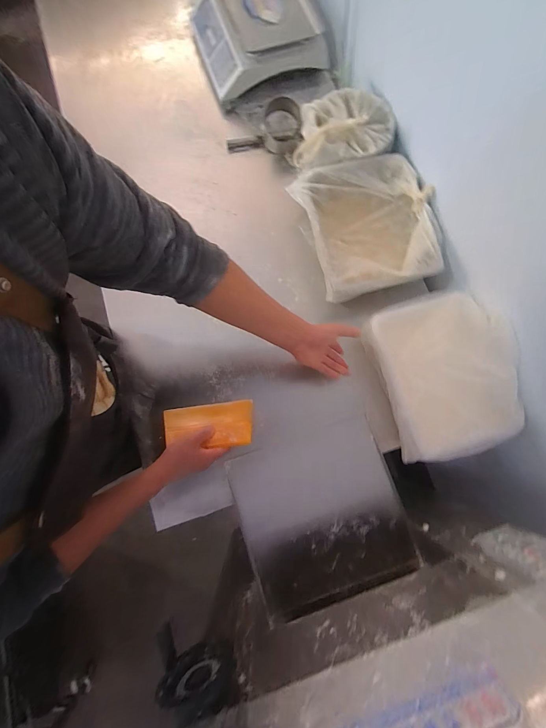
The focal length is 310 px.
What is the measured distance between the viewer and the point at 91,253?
0.285m

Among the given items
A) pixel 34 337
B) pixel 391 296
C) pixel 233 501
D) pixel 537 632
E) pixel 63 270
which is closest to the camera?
pixel 34 337

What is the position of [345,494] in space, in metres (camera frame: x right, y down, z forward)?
(0.265, 0.476, 1.114)

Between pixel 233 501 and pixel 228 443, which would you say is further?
pixel 233 501

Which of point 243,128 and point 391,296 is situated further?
point 243,128

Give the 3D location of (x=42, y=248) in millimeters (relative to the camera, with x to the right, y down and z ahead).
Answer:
(-177, -88, 235)

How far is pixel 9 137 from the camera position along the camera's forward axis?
185 millimetres

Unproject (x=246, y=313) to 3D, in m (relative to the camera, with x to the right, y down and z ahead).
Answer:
(-0.045, -0.086, 0.523)

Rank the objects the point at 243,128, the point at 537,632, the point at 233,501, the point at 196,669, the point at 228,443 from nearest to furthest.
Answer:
the point at 537,632
the point at 196,669
the point at 228,443
the point at 233,501
the point at 243,128

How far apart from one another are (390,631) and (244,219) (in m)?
0.889

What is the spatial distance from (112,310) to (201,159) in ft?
1.695

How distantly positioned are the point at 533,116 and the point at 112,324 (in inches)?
60.44

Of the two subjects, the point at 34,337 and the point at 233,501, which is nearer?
the point at 34,337

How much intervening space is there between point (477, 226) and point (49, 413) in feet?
5.826

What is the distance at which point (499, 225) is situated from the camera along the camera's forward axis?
1.375 meters

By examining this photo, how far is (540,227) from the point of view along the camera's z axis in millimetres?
1274

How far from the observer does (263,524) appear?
1037 mm

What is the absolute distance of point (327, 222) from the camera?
752 mm

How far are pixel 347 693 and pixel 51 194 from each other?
22.09 inches

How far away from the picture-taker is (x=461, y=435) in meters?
0.619

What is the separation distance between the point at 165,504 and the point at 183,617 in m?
0.938

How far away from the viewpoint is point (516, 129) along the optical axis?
1.115 metres

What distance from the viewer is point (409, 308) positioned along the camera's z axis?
687 mm
